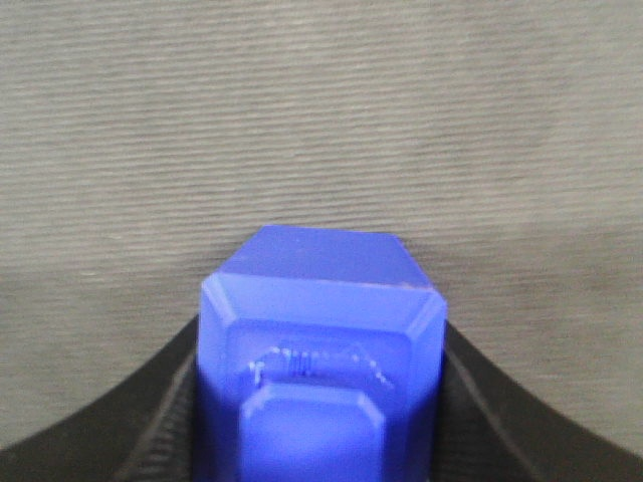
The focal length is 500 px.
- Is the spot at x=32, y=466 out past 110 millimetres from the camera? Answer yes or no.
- No
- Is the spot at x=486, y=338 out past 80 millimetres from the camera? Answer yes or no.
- Yes
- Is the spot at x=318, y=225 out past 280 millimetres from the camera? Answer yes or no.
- No
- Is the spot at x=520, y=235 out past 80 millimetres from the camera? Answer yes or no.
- Yes
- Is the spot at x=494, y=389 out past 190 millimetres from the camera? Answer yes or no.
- No
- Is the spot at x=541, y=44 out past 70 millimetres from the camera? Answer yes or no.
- Yes
